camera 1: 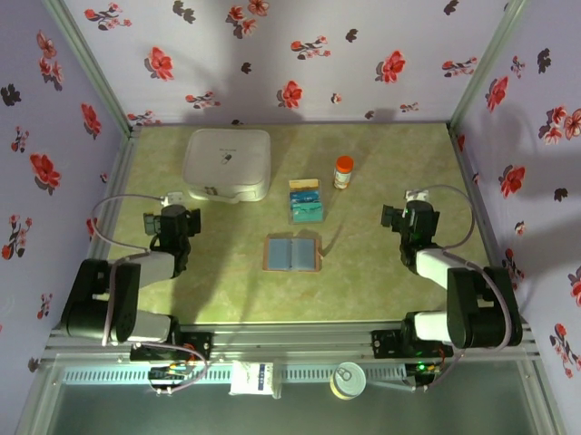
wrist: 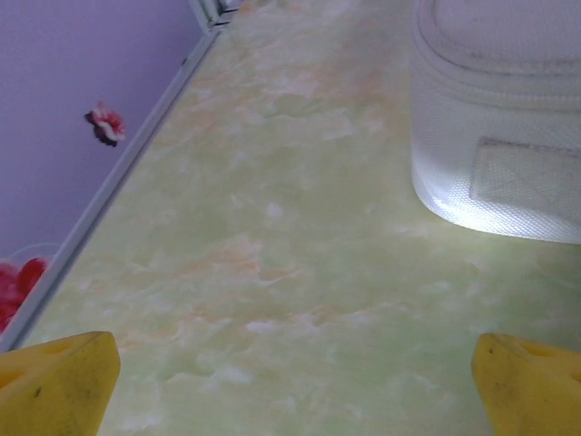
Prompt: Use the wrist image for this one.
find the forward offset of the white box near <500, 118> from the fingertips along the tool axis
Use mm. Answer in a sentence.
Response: Along the gripper's pointing direction, the white box near <500, 118> lies ahead of the fingertips by 50 mm.

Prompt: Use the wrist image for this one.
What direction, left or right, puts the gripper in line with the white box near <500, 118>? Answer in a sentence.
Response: Relative to the gripper, the white box near <500, 118> is on the right.

